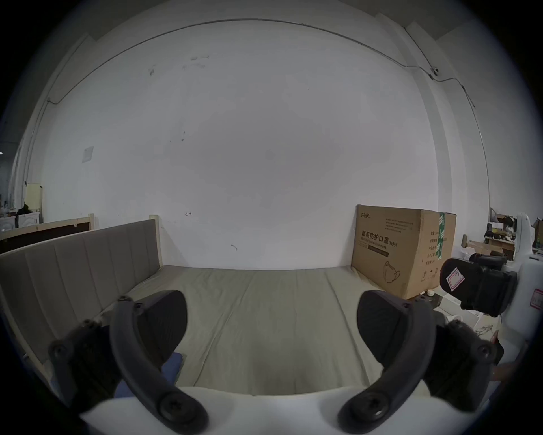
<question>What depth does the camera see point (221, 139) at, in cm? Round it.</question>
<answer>102 centimetres.</answer>
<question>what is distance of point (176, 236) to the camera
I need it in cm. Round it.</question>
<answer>105 centimetres.</answer>
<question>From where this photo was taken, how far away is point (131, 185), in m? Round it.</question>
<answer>0.96 metres.</answer>
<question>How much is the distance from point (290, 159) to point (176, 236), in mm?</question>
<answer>996 millimetres.</answer>
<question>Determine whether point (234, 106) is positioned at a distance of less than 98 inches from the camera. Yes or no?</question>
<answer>Yes.</answer>
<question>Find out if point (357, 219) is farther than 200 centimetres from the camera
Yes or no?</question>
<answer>No.</answer>
